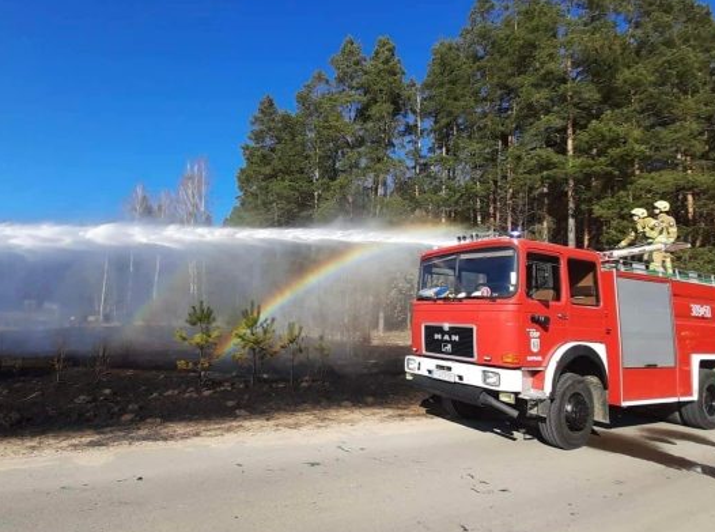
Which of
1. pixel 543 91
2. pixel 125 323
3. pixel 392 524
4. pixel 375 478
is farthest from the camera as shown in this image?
pixel 125 323

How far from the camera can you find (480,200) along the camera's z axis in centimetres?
3379

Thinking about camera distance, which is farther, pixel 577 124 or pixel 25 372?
pixel 577 124

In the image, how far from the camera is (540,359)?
25.2ft

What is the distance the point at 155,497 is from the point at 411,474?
9.60 feet

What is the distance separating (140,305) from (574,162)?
146 ft

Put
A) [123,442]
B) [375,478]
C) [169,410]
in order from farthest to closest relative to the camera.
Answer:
1. [169,410]
2. [123,442]
3. [375,478]

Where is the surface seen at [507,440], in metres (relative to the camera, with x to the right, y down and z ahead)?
(2.44, 2.81, 8.57)

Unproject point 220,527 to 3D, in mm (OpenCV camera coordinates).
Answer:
(-1211, 2319, 4825)

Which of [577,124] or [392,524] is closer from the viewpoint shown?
[392,524]

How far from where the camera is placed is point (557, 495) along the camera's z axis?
599 cm

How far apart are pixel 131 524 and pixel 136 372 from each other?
9274 millimetres

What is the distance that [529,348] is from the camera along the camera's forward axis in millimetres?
7571

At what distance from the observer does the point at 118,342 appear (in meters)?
25.2

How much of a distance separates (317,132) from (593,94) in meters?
19.1

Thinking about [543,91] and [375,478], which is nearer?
[375,478]

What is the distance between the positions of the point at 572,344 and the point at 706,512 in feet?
9.18

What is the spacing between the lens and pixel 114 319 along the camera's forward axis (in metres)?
54.5

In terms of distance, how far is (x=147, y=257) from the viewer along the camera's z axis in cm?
5465

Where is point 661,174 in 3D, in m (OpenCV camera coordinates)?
(14.67, -4.40, 24.97)

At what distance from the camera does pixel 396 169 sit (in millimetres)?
34192

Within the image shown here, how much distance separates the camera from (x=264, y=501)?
5505 mm

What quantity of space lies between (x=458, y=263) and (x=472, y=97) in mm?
27123
